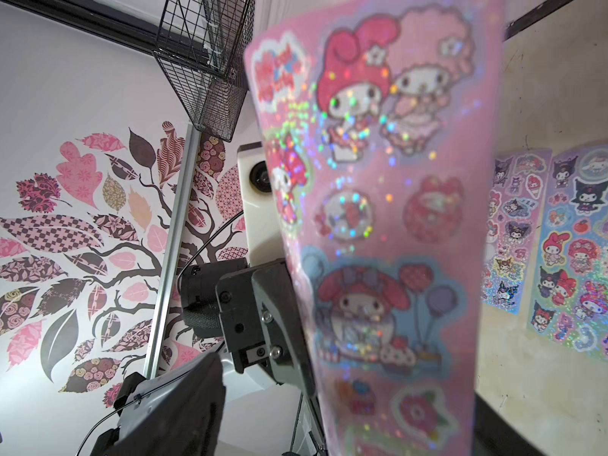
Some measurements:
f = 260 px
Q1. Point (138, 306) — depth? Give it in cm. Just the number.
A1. 68.5

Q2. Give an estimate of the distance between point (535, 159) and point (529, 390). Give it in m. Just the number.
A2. 0.221

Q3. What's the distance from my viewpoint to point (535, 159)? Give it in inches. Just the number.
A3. 10.3

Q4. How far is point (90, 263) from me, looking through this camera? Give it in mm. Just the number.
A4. 648

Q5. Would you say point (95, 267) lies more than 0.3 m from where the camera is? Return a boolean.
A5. True

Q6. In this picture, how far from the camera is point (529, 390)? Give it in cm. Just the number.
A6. 24.1

